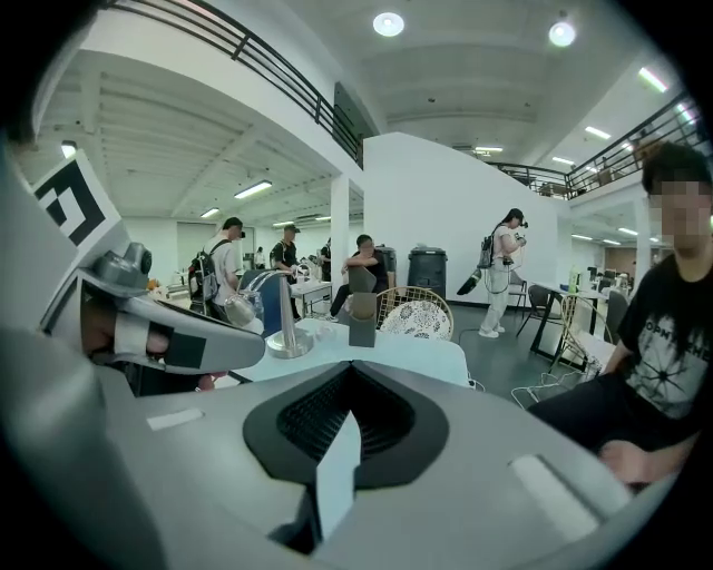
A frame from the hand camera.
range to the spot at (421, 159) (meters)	2.61
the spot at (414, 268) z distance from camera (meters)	2.40
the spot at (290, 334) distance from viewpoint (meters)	0.47
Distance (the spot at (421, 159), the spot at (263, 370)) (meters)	3.65
